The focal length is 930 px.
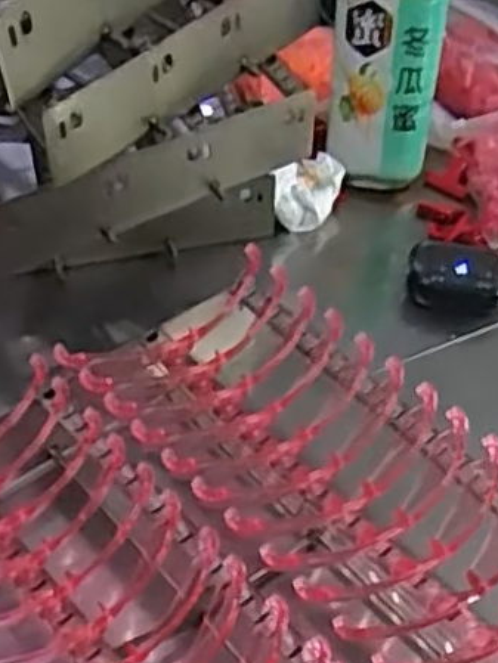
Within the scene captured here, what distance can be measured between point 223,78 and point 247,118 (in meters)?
0.032

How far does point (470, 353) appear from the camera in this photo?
661 millimetres

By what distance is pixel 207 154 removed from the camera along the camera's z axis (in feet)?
2.178

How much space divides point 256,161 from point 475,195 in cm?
20.1

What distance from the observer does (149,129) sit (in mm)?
633

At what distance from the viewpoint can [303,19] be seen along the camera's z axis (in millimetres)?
697

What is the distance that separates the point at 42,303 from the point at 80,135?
179mm

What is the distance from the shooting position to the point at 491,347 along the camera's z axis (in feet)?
2.191

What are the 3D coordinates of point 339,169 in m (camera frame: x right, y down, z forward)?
(0.071, -0.125, 0.764)

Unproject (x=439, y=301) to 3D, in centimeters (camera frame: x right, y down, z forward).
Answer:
(13.9, -2.0, 69.1)

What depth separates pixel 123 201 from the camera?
64.7 cm

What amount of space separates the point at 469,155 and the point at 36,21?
1.284 ft

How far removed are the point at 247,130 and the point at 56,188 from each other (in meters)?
0.142

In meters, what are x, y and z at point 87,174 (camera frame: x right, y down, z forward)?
(-0.100, -0.095, 0.610)

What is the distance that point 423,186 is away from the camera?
807mm

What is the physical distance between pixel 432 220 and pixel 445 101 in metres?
0.124

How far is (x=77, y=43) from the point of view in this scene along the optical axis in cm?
58.0

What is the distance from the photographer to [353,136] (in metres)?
0.754
